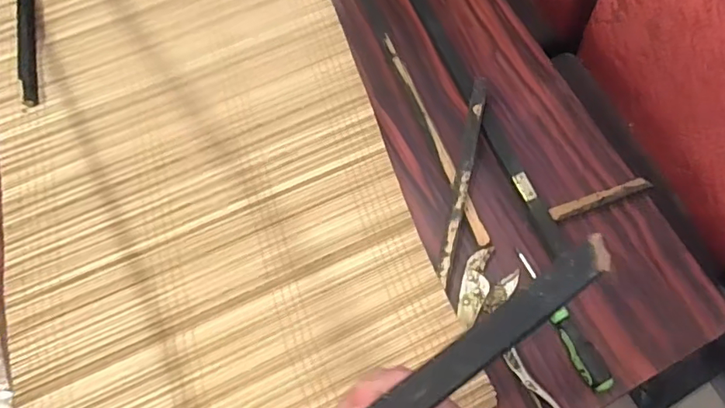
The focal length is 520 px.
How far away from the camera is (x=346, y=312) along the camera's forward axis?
65.9 centimetres

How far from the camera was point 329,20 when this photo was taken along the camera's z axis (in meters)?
0.827

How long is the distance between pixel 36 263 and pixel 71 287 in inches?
2.46

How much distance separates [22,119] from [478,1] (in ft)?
2.333

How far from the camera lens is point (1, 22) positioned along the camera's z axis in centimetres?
91.3

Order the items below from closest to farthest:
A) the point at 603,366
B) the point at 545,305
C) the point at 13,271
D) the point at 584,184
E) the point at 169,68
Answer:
the point at 545,305
the point at 603,366
the point at 584,184
the point at 13,271
the point at 169,68

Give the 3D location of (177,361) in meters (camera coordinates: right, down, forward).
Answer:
(-0.217, 0.187, 0.673)

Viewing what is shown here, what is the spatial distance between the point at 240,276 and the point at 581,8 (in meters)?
0.766

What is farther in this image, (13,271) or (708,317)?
(13,271)

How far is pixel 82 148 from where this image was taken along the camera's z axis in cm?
80.5

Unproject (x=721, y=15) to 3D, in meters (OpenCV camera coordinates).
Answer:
(0.449, -0.236, 0.593)

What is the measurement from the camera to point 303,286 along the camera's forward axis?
0.685 metres

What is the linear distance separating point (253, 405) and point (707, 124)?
713mm

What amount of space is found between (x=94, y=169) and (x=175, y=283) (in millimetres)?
221

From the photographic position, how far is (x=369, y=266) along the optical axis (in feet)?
2.230

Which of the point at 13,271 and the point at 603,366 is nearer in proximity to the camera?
the point at 603,366

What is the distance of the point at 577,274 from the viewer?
0.255 meters

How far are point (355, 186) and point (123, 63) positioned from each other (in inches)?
16.37

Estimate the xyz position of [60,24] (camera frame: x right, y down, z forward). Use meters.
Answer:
(-0.480, -0.290, 0.901)

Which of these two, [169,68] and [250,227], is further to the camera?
[169,68]

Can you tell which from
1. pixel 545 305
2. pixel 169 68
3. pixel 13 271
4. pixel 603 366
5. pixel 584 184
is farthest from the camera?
pixel 169 68

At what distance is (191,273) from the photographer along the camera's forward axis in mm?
712

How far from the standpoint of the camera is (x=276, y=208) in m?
0.728
